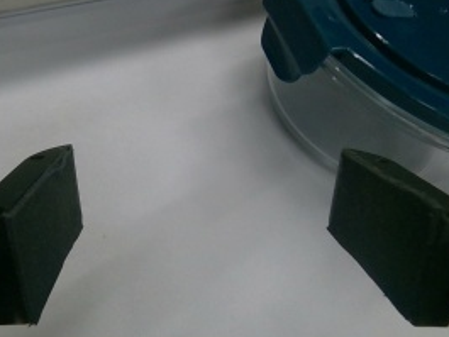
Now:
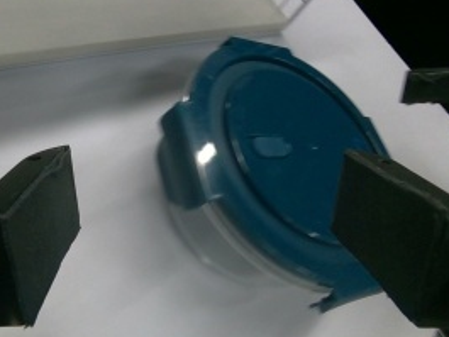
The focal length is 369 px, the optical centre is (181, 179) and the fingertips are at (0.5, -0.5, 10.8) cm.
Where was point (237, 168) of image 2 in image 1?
[357, 27]
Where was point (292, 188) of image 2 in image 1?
[430, 46]
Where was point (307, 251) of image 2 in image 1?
out of view
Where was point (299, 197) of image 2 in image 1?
[441, 54]
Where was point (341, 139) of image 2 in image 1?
out of view
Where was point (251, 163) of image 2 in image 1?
[373, 22]
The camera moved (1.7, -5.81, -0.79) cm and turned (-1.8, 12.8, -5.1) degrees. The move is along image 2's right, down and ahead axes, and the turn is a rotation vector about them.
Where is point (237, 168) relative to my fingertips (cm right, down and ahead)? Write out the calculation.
In image 1: (357, 27)
Lens distortion: small
With the camera's turn undone = (357, 27) rotated by (1.8, -12.8, 5.1) degrees = (278, 38)
Shift in y = 38 - 168 = -130 px
Pixels from centre = 38 - 179 = -141 px
Depth = (focal length · move down - pixels from centre · move ahead) / shift = (369 · (-5.81) - (-141) · (-0.79)) / (-130) = (-2143.89 - 111.39) / (-130) = -2255.28 / (-130) = 17.3 cm
Right of the camera = (x - centre x) · depth / focal length = (237 - 181) · 17.3 / 369 = 2.6 cm
Down from the camera = (y - centre y) · depth / focal length = (168 - 179) · 17.3 / 369 = -0.5 cm
From the fingertips = (right, down, depth) - fingertips = (2.6, -0.5, 17.3) - (0.5, -0.5, 10.8) = (2.1, 0.0, 6.5) cm
Would the fingertips close on that exact spot? no
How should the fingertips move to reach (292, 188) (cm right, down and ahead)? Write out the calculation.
In image 1: (430, 46)
Lens distortion: small
With the camera's turn undone = (430, 46) rotated by (1.8, -12.8, 5.1) degrees = (336, 66)
Shift in y = 66 - 188 = -122 px
Pixels from centre = 66 - 179 = -113 px
Depth = (focal length · move down - pixels from centre · move ahead) / shift = (369 · (-5.81) - (-113) · (-0.79)) / (-122) = (-2143.89 - 89.27) / (-122) = -2233.16 / (-122) = 18.3 cm
Right of the camera = (x - centre x) · depth / focal length = (292 - 181) · 18.3 / 369 = 5.5 cm
Down from the camera = (y - centre y) · depth / focal length = (188 - 179) · 18.3 / 369 = 0.4 cm
From the fingertips = (right, down, depth) - fingertips = (5.5, 0.4, 18.3) - (0.5, -0.5, 10.8) = (5.0, 0.9, 7.5) cm
Would the fingertips close on that exact spot? no
